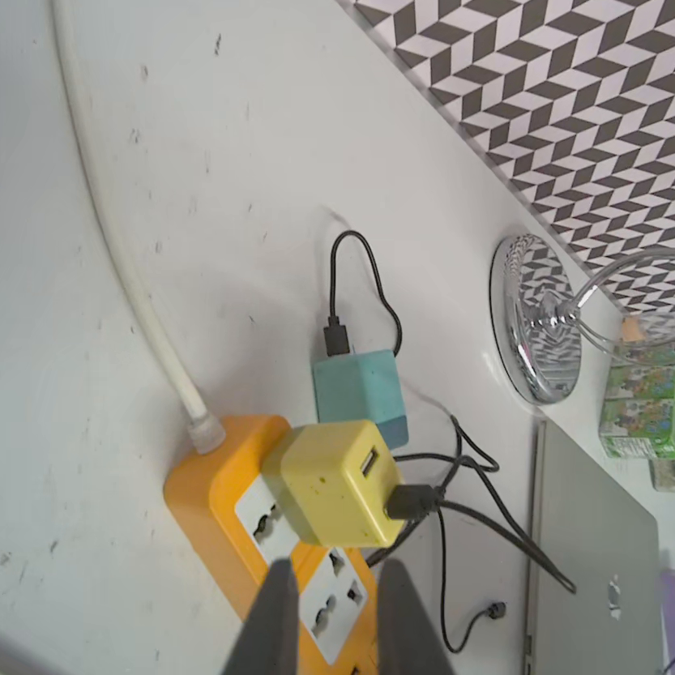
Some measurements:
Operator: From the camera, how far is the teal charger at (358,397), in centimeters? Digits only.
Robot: 28
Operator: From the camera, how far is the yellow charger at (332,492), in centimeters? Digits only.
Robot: 20
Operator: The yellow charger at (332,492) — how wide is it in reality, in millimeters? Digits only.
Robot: 51
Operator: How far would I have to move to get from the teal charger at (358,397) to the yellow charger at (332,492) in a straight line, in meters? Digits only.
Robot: 0.08
